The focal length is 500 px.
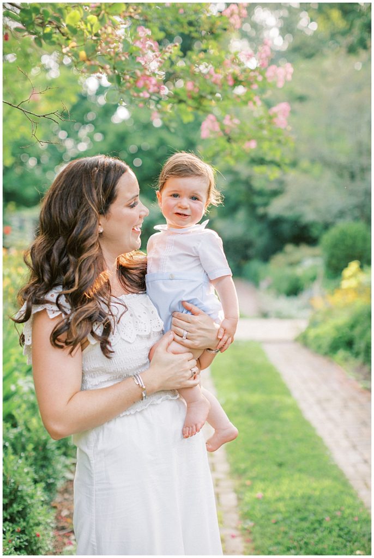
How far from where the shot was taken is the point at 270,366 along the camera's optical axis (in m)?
7.85

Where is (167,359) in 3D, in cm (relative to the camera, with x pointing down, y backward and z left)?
(29, -183, 7)

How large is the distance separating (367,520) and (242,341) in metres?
6.30

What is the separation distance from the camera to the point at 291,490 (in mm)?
4059

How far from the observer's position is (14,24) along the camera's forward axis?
2.86 m

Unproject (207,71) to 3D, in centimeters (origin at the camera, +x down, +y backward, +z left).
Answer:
(-132, -319, -13)

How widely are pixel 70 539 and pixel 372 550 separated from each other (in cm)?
200

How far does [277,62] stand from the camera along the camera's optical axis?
20750mm

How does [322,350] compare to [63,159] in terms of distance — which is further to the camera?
[63,159]

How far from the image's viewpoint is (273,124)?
3887mm

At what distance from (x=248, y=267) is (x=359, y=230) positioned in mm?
7289

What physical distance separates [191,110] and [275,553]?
9.77 feet

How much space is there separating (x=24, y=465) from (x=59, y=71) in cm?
1099

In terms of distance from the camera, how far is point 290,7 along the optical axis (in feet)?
62.3

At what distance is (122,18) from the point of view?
2.66m

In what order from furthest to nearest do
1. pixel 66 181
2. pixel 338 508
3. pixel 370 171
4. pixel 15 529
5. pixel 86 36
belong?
pixel 370 171 > pixel 338 508 > pixel 15 529 > pixel 86 36 > pixel 66 181

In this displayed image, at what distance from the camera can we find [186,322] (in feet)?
6.67

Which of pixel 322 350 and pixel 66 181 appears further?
pixel 322 350

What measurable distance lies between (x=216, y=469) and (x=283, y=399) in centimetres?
193

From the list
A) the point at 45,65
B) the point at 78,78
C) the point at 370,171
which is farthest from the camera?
the point at 370,171

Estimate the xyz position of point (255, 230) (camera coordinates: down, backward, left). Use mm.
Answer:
(-2081, -21656, -2951)

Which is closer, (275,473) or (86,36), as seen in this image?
(86,36)

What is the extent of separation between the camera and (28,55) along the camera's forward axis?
3.42 m
